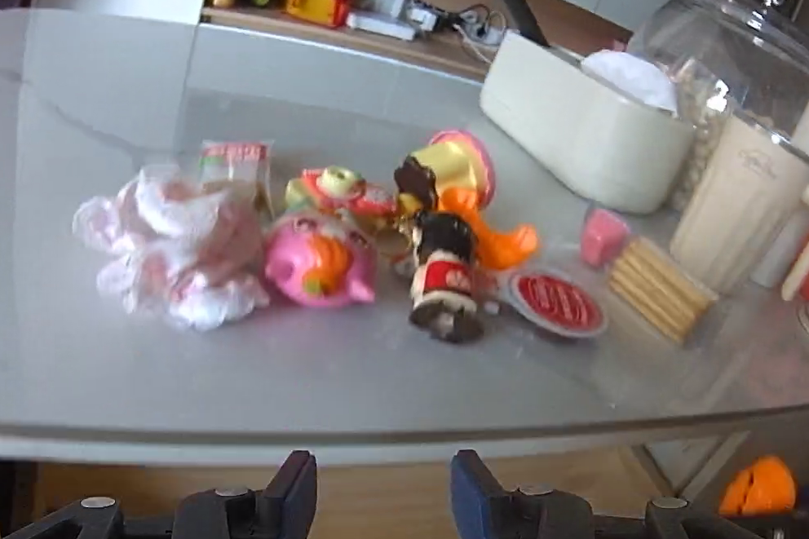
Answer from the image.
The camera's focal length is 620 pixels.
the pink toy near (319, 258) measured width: 3.9 cm
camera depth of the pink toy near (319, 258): 20.6 cm
